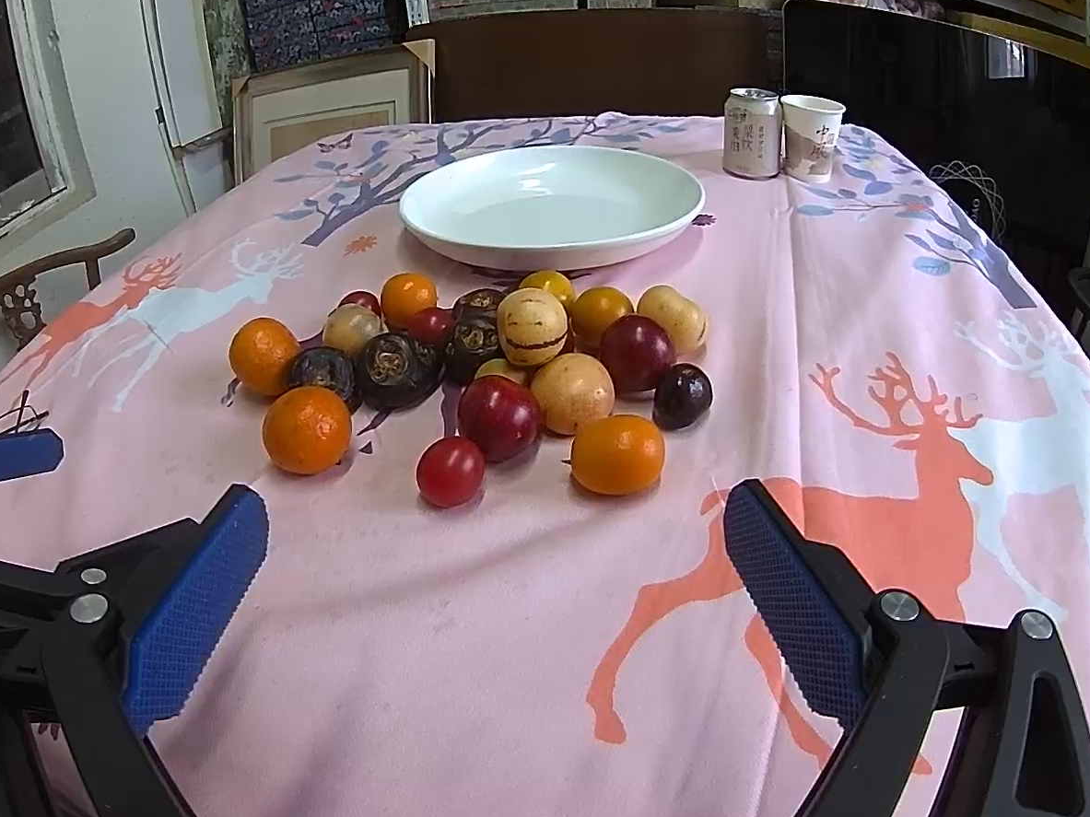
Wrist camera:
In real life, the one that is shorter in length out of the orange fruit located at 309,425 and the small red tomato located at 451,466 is the small red tomato.
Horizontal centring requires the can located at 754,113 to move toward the left.
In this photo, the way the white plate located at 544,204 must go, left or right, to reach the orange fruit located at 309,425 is left.
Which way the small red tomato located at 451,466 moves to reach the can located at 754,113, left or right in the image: right.
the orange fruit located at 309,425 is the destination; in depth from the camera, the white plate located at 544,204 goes closer
